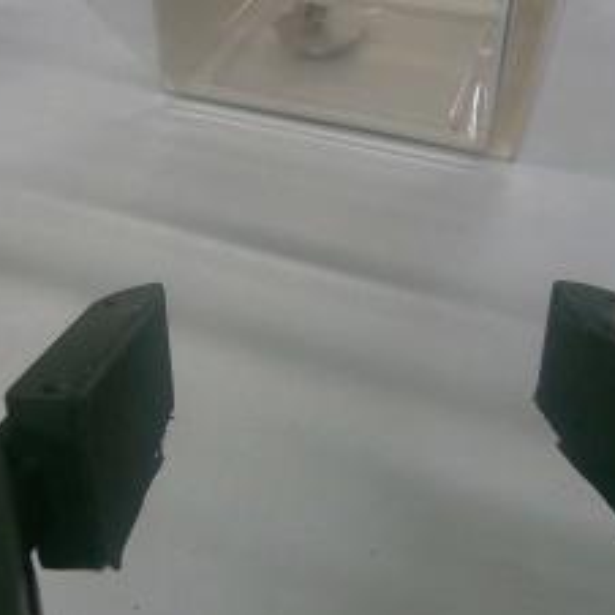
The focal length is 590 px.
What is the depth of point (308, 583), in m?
0.126
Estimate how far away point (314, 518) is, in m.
0.134
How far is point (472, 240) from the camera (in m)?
0.182
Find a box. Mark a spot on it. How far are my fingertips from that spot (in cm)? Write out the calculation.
Where the fingertips would meet: at (361, 360), depth ≈ 11.2 cm
Box: at (352, 66), depth ≈ 23.4 cm
Ahead = object depth − fingertip depth = 23.4 − 11.2 = 12.2 cm
Right of the fingertips ≈ 0.6 cm
Down from the fingertips ≈ -11.0 cm
Straight-line distance = √(ahead² + right² + down²) = √(12.2² + 0.6² + (-11.0)²) = 16.4 cm
